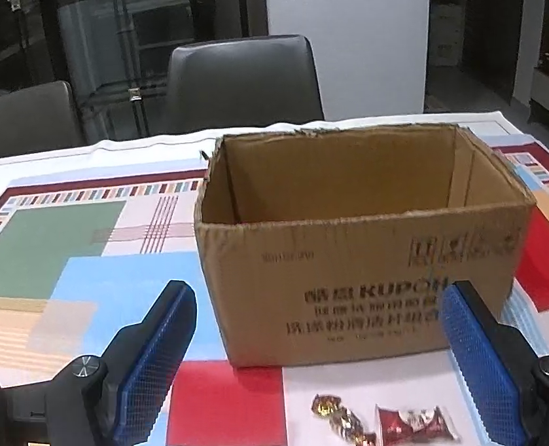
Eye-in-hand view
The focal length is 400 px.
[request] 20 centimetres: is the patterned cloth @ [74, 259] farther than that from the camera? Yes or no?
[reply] yes
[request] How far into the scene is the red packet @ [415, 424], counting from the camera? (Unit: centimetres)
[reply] 25.2 centimetres
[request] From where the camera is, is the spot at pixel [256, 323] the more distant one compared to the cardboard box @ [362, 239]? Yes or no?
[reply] yes
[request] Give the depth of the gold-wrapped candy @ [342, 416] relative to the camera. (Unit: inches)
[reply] 10.5 inches
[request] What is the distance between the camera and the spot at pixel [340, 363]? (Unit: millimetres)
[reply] 324 millimetres
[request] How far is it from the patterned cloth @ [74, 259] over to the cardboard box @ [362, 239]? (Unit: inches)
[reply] 15.0 inches
